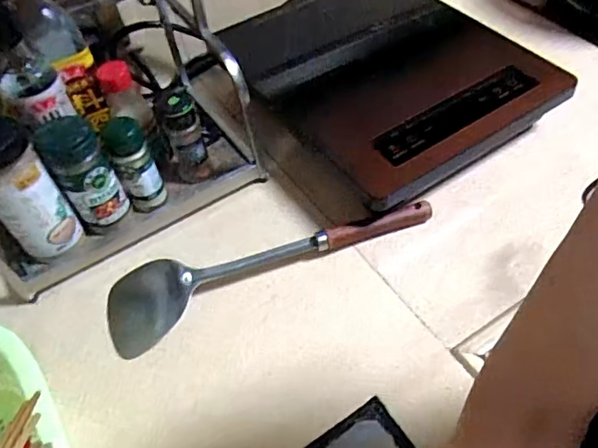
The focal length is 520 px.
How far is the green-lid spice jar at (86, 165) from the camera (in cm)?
55.1
